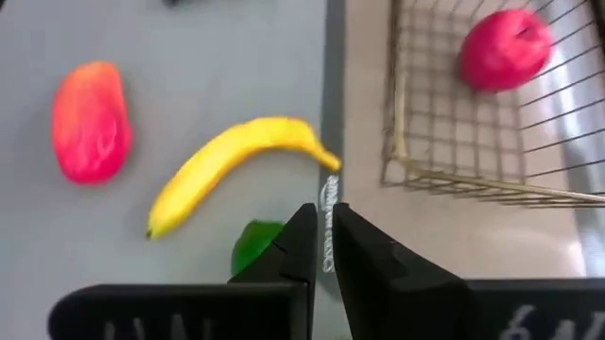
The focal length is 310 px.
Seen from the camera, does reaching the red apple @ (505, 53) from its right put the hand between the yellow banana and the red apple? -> no
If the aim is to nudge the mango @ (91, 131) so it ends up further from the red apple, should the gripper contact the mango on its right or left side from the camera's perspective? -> right
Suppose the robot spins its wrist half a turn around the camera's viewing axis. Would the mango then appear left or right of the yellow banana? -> right
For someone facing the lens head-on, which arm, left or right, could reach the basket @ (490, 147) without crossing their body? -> left
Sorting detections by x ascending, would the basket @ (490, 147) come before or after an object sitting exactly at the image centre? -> after
